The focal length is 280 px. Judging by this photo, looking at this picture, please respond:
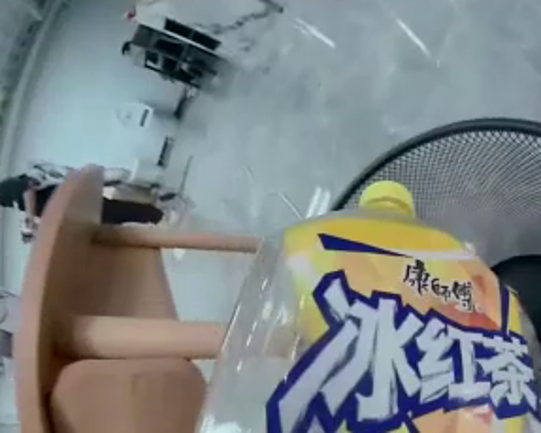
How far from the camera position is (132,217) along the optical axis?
2424mm

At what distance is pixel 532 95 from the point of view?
1.052 ft

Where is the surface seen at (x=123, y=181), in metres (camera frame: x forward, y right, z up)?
(4.922, -2.384, 0.636)

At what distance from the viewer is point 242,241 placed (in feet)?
2.12

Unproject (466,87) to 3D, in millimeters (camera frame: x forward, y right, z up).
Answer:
(434, 316, 254)

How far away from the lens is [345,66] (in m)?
0.82

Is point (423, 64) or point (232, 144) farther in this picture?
point (232, 144)

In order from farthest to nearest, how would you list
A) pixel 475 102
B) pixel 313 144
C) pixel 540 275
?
pixel 313 144, pixel 475 102, pixel 540 275

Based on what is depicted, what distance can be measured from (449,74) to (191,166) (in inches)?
87.91

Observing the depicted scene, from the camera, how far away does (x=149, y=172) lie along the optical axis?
4920mm

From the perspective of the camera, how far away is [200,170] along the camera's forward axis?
209.3 centimetres

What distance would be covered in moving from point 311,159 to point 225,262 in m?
0.58

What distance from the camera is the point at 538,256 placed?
0.24m

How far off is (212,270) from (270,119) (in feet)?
2.20

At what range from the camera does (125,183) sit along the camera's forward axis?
489.1 centimetres

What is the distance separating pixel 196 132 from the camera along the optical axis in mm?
2794

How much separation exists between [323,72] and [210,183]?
3.222ft

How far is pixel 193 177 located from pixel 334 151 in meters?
1.72

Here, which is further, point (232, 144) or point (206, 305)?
point (232, 144)

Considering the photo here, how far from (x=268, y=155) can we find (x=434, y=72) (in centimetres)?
65.8

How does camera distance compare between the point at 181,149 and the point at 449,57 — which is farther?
the point at 181,149

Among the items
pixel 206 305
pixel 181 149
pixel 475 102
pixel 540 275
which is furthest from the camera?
pixel 181 149

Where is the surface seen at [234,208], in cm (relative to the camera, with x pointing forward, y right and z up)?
(124.9, -14.5, 3.5)
